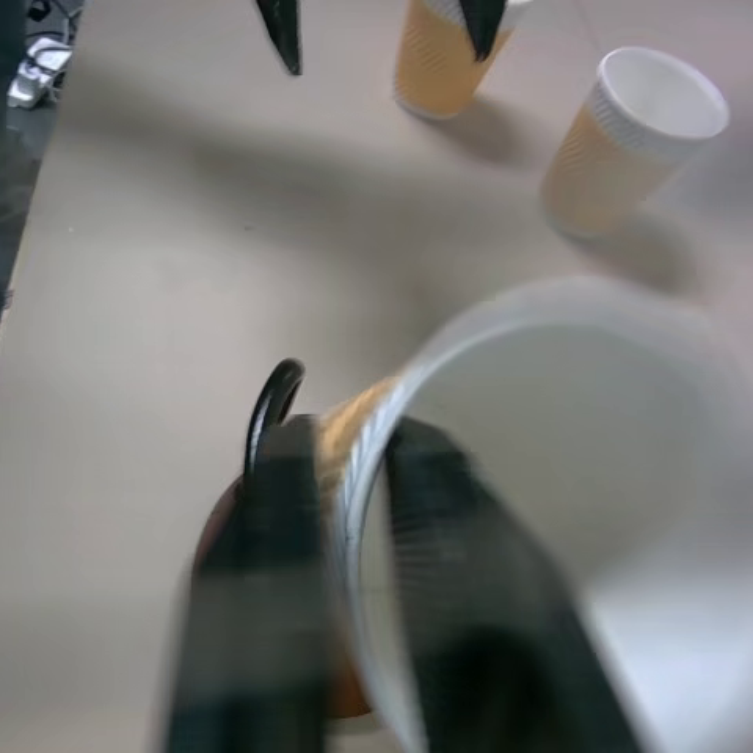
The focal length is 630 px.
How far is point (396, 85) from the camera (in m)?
0.411
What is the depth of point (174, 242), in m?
0.326
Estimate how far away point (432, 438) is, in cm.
7.8
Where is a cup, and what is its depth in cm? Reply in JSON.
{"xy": [593, 176], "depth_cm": 35.0}
